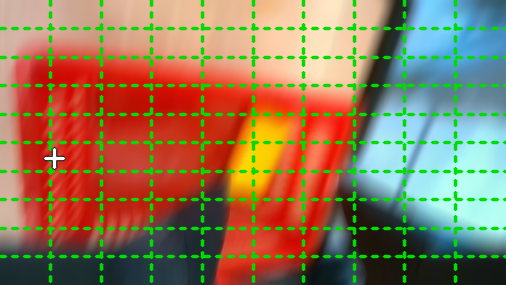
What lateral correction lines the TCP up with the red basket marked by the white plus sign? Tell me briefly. Close to 0.098 m to the left.
